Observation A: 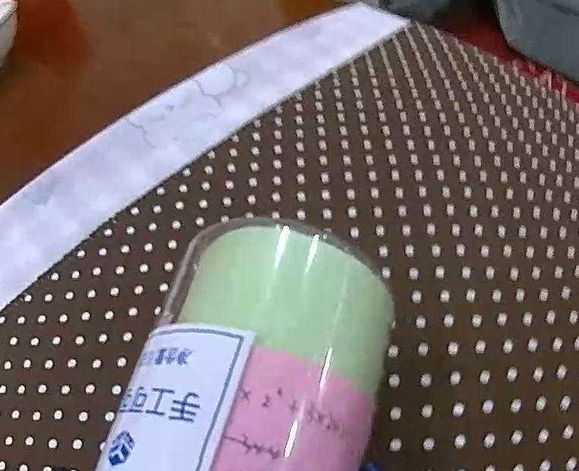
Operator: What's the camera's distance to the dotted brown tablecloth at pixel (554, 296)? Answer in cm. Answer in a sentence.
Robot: Seen from the camera, the dotted brown tablecloth at pixel (554, 296) lies at a depth of 18.4 cm.
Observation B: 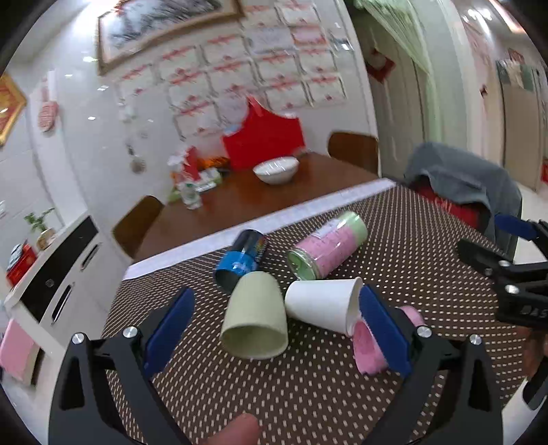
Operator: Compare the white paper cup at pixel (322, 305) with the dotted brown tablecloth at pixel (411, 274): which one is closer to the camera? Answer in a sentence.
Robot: Looking at the white paper cup at pixel (322, 305) and the dotted brown tablecloth at pixel (411, 274), the camera sits closer to the white paper cup.
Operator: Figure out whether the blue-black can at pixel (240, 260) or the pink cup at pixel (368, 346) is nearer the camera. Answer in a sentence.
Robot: Of the pink cup at pixel (368, 346) and the blue-black can at pixel (240, 260), the shallower in depth is the pink cup.
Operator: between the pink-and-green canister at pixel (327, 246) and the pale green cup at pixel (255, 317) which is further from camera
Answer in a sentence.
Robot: Of the pink-and-green canister at pixel (327, 246) and the pale green cup at pixel (255, 317), the camera is farther from the pink-and-green canister.
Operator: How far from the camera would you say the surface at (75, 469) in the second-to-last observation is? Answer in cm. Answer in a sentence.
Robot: From the lens, the surface at (75, 469) in the second-to-last observation is about 14.8 cm away.
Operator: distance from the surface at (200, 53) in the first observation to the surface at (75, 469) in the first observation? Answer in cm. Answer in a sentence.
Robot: Going straight from the surface at (200, 53) in the first observation to the surface at (75, 469) in the first observation covers 29.6 cm.
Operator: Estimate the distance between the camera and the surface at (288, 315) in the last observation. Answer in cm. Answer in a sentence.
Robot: The distance between the camera and the surface at (288, 315) in the last observation comes out to 26.3 cm.
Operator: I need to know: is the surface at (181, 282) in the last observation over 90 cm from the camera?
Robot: no
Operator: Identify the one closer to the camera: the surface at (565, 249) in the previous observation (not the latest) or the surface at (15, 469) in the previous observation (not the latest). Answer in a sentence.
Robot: Of the surface at (565, 249) in the previous observation (not the latest) and the surface at (15, 469) in the previous observation (not the latest), the lower depth value goes to the surface at (15, 469) in the previous observation (not the latest).
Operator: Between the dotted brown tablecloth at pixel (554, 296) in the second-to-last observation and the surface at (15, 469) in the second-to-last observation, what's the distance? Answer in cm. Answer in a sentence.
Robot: As the crow flies, the dotted brown tablecloth at pixel (554, 296) in the second-to-last observation to the surface at (15, 469) in the second-to-last observation is 24.2 cm.
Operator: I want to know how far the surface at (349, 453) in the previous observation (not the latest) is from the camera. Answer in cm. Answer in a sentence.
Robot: The surface at (349, 453) in the previous observation (not the latest) sits 10.2 cm from the camera.
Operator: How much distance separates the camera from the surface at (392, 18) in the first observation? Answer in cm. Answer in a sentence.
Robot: Looking through the camera, the surface at (392, 18) in the first observation is about 35.1 cm away.
